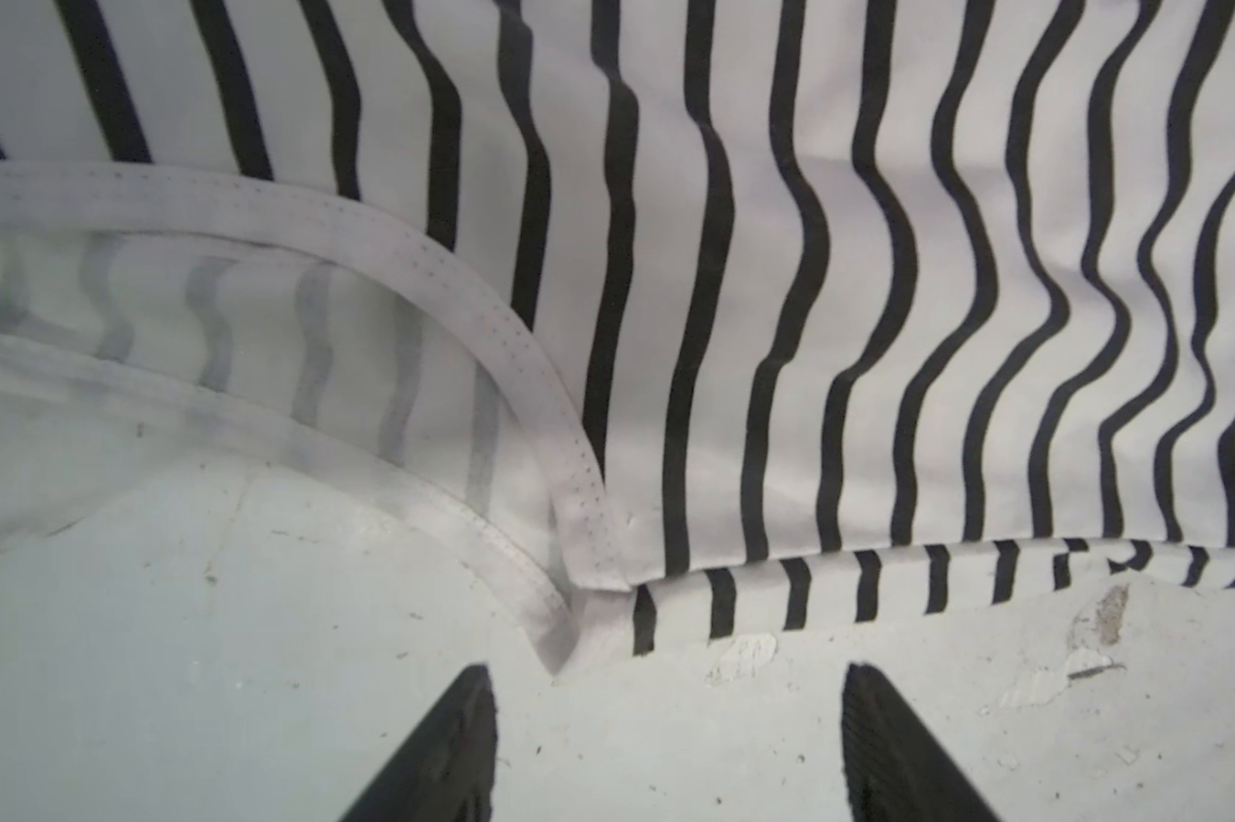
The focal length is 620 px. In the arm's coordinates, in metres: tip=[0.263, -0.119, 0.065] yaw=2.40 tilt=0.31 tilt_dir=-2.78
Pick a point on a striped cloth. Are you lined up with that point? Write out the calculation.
Striped cloth: pixel (852, 218)
Spot straight below the gripper: (638, 538)
Offset right in the image ≈ 0.048 m
Offset up in the image ≈ 0.069 m
Image right, in the arm's axes = (cos(yaw), sin(yaw)) = (cos(2.40), sin(2.40)) = (-0.737, 0.675)
Image up, in the arm's axes = (-sin(yaw), cos(yaw)) = (-0.675, -0.737)
Move = offset right × image right + offset up × image up = 0.048 × (-0.737, 0.675) + 0.069 × (-0.675, -0.737) = (-0.082, -0.018) m
Goal = tip + move = (0.263, -0.119) + (-0.082, -0.018) = (0.181, -0.137) m
Distance to move = √((-0.082)² + (-0.018)²) = 0.084 m
Lined up (within 0.02 m)? 0.084 ≥ 0.02, so no
